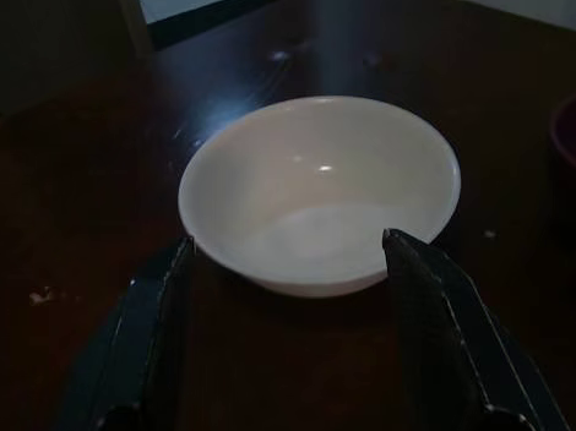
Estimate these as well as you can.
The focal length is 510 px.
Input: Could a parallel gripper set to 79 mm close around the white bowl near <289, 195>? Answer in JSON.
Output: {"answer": false}
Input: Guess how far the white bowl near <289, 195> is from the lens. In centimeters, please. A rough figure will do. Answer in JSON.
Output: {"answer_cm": 33}
